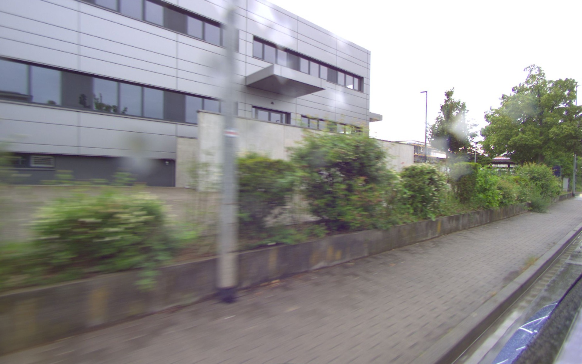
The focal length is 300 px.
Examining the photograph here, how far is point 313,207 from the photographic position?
15.9 ft

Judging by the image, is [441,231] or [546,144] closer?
[441,231]

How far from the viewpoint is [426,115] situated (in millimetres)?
15065

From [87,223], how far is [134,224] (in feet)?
7.28

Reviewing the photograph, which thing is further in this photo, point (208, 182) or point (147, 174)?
point (147, 174)

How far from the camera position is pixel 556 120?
25621 mm

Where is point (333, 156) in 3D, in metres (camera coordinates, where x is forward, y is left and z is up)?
(4.54, -0.70, 0.32)

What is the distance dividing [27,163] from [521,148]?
39.8m

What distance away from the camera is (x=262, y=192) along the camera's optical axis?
3779 millimetres

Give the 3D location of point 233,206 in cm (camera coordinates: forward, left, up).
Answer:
(324, 58, -29)

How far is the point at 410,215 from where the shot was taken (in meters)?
6.34

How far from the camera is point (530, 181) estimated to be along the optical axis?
13.2 m

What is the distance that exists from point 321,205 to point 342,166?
696 mm

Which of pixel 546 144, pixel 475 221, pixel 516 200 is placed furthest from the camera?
pixel 546 144

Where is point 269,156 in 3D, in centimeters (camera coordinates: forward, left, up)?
(402, 23, 29)

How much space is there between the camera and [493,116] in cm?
2875

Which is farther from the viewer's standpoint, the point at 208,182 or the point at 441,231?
the point at 441,231

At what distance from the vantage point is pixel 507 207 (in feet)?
36.0

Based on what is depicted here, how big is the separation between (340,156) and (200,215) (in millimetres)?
2252

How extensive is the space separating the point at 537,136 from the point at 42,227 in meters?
34.5

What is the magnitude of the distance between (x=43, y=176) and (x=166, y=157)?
479 centimetres

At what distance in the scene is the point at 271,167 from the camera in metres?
3.99

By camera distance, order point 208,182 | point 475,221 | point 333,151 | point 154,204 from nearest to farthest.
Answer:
1. point 154,204
2. point 208,182
3. point 333,151
4. point 475,221
